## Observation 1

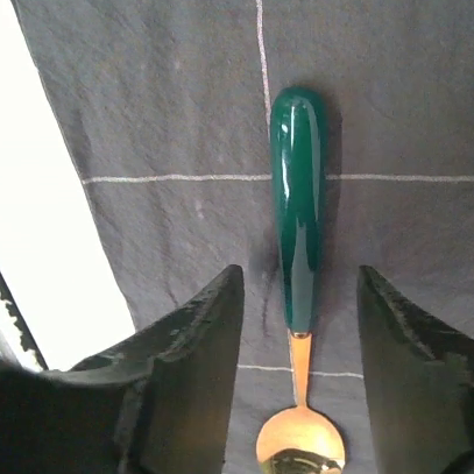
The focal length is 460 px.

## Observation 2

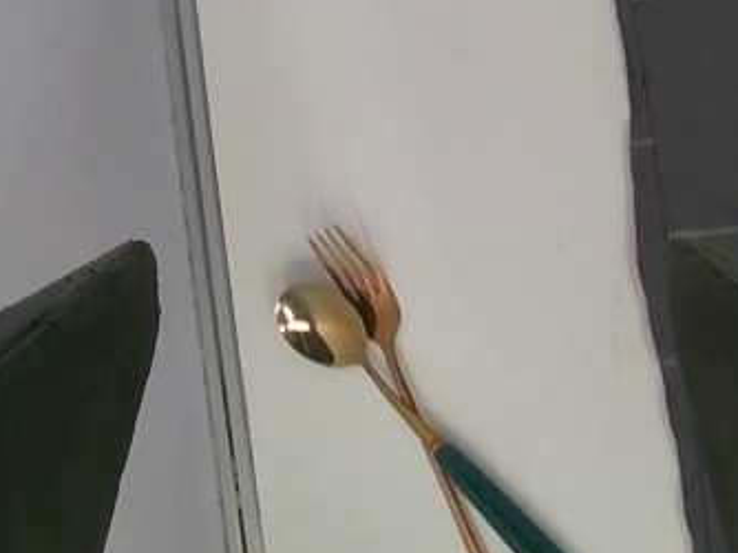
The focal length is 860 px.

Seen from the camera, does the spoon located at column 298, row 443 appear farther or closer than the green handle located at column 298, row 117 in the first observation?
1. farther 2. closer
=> 1
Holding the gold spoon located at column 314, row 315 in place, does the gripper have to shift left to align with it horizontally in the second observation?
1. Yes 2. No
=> 1
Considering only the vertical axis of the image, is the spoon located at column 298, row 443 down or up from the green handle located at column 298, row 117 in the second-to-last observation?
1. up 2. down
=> 2
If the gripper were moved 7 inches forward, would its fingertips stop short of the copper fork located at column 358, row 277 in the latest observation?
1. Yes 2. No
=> 2
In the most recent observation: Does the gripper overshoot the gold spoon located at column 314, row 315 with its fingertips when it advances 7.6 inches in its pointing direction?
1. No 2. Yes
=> 2
